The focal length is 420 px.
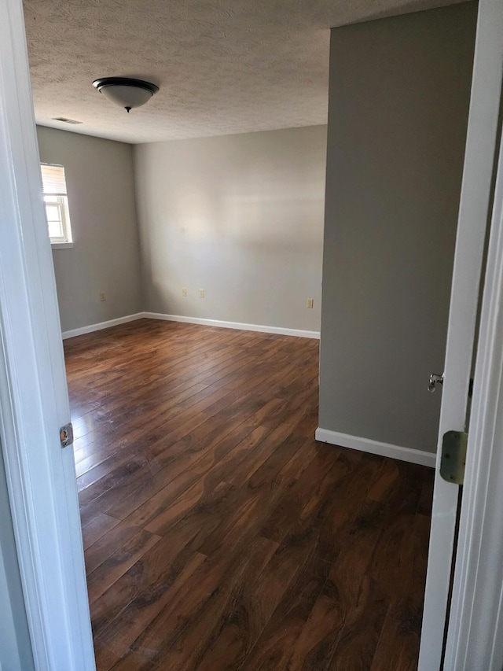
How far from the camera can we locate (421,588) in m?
1.65

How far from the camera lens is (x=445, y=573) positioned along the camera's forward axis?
761 millimetres

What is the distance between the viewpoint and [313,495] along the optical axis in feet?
7.32

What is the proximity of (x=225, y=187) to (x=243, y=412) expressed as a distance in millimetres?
3286

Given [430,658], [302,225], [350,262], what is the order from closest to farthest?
[430,658] < [350,262] < [302,225]

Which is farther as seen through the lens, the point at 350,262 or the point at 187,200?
the point at 187,200

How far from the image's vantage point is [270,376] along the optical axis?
3.96 m

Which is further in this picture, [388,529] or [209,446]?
[209,446]

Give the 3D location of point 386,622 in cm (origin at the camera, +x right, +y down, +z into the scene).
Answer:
(48, 103, 152)

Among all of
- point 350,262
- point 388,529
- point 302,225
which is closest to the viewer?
point 388,529

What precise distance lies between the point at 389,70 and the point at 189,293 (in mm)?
4199

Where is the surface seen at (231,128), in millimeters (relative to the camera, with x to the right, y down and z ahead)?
(-227, -2337, 4793)

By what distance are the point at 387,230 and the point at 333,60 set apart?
953mm

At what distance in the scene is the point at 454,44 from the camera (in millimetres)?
2027

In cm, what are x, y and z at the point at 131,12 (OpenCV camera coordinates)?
(-58, -156, 205)

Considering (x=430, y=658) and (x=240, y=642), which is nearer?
(x=430, y=658)

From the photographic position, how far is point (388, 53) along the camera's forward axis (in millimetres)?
2168

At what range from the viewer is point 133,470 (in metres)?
2.49

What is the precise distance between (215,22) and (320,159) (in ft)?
9.20

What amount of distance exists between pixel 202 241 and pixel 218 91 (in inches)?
99.0

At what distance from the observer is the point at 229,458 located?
2.59 m

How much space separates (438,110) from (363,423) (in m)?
1.77

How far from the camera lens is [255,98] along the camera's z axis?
3535 mm
